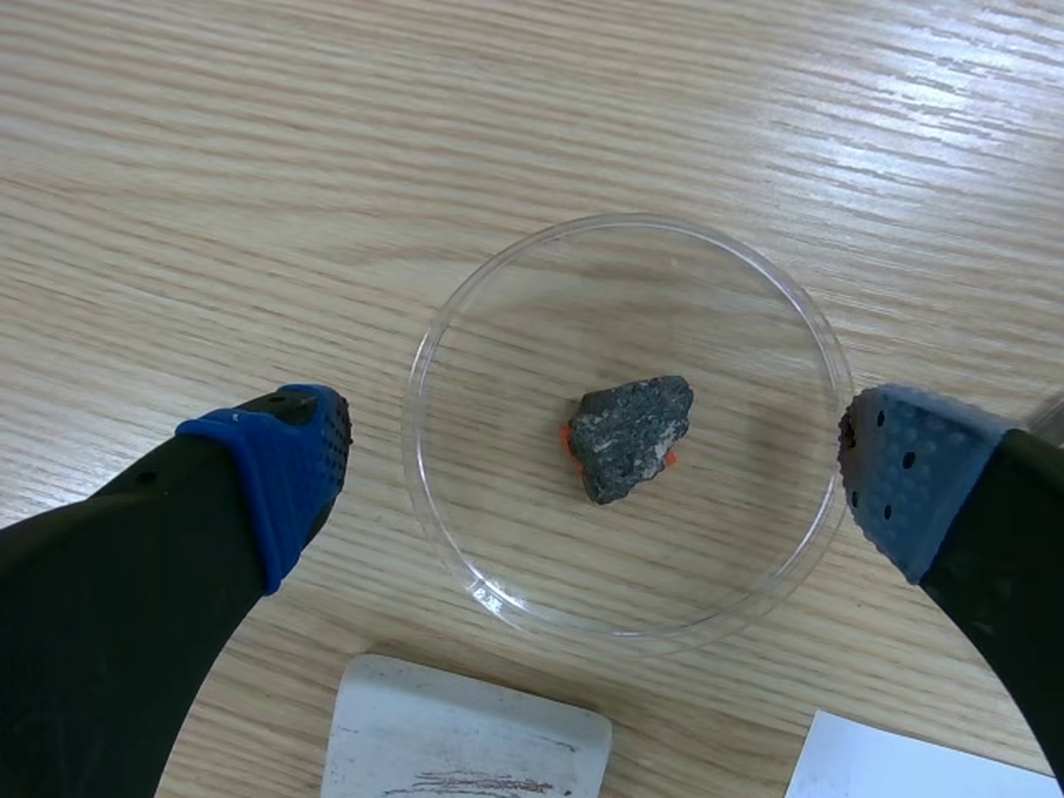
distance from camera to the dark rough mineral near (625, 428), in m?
0.135 m
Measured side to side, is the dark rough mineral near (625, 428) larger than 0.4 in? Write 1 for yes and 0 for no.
1
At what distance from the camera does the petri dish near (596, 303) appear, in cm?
14.0 cm
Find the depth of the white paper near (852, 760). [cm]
14.9 cm
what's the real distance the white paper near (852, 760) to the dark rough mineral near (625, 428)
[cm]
9.5 cm
